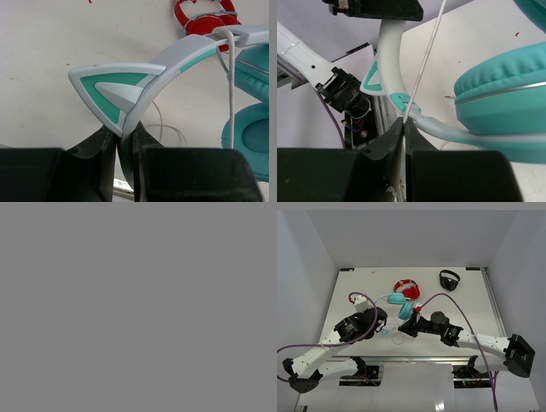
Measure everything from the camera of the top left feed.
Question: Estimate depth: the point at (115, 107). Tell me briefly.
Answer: The range from the camera to the point at (115, 107) is 10.1 centimetres.

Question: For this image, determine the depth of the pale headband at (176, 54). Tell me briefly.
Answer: The pale headband at (176, 54) has a depth from the camera of 9.5 centimetres.

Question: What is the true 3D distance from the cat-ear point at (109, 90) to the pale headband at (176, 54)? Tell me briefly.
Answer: Between the cat-ear point at (109, 90) and the pale headband at (176, 54), the distance is 4.4 centimetres.

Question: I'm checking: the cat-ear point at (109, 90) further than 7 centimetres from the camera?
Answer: Yes.

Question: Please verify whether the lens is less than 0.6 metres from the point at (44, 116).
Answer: Yes.

